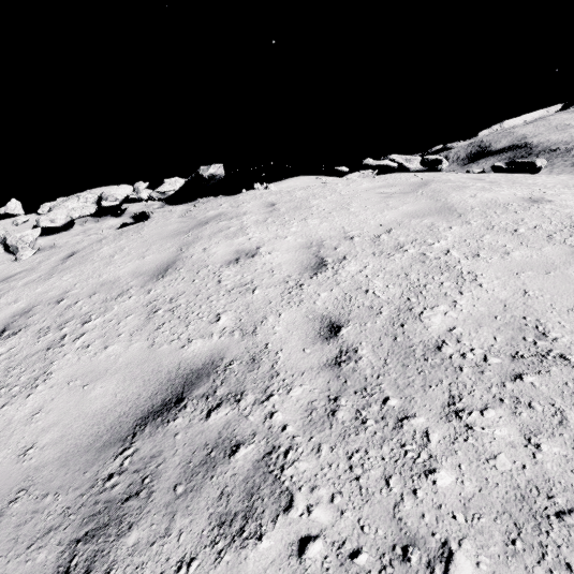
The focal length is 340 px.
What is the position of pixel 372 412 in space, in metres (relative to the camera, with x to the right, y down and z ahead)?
(0.50, 0.74, 2.09)

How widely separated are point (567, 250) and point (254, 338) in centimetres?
305

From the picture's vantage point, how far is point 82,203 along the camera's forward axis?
10.4 metres

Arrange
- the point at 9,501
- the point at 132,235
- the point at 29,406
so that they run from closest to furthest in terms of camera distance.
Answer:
the point at 9,501 < the point at 29,406 < the point at 132,235

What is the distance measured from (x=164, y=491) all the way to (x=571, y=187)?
7.71 meters

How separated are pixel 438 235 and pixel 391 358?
2379 millimetres

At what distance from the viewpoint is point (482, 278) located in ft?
10.6

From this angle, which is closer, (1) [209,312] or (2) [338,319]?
(2) [338,319]

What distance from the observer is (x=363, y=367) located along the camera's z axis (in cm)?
250

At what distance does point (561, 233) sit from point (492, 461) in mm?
3095

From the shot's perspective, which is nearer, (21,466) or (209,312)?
(21,466)

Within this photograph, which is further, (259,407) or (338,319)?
(338,319)

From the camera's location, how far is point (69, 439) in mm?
2454

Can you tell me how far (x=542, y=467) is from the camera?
5.16 feet

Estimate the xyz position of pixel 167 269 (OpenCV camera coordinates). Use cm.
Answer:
(-168, -25, 475)

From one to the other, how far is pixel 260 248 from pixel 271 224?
97 centimetres

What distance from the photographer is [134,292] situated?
4359 mm

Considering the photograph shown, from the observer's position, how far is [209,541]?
5.12 feet

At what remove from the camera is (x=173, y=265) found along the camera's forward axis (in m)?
4.85

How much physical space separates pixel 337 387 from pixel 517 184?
622cm

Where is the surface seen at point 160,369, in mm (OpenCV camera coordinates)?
(-1087, 702, 2912)

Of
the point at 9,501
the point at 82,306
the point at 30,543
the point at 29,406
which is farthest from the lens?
the point at 82,306

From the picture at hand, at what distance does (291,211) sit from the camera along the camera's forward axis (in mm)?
6188
